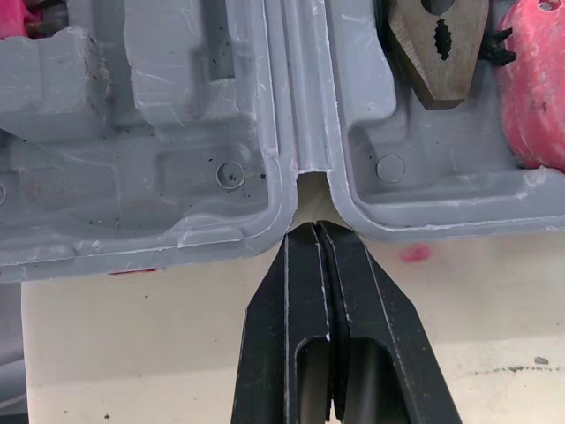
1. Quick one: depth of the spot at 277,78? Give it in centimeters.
approx. 9 centimeters
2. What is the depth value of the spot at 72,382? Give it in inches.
approx. 4 inches
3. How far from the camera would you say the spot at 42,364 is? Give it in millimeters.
approx. 108 millimeters
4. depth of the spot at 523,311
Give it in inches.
approx. 4 inches
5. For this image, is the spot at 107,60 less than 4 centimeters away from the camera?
nope
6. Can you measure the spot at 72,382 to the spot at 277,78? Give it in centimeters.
approx. 11 centimeters
